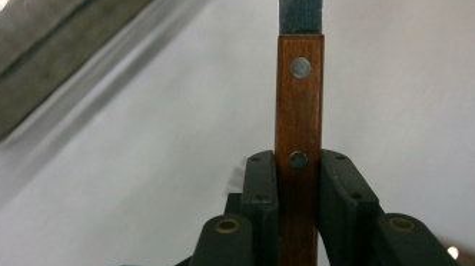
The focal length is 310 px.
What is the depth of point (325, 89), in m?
0.175
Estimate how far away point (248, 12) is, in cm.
18.3
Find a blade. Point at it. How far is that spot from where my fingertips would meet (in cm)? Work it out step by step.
Where the fingertips would meet: at (296, 175), depth ≈ 11.4 cm
Blade: at (296, 9), depth ≈ 7.8 cm
Ahead = object depth - fingertip depth = 7.8 - 11.4 = -3.6 cm
Right of the fingertips ≈ -0.3 cm
Down from the fingertips ≈ -4.4 cm
Total distance = √(ahead² + right² + down²) = √((-3.6)² + (-0.3)² + (-4.4)²) = 5.7 cm
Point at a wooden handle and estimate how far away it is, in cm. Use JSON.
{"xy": [298, 89], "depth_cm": 8.1}
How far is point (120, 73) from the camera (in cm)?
17.6
